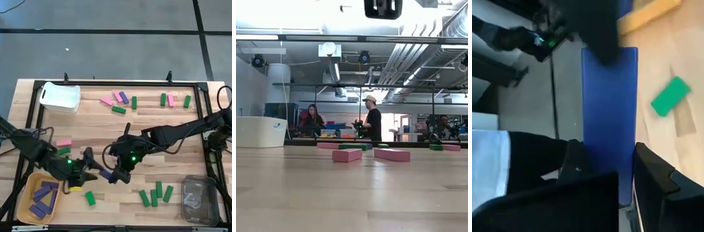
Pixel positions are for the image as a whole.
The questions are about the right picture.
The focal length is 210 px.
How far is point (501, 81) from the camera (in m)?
3.172
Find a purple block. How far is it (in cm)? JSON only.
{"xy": [610, 110], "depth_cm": 9.6}
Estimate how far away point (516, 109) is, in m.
3.008
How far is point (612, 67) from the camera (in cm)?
9.1
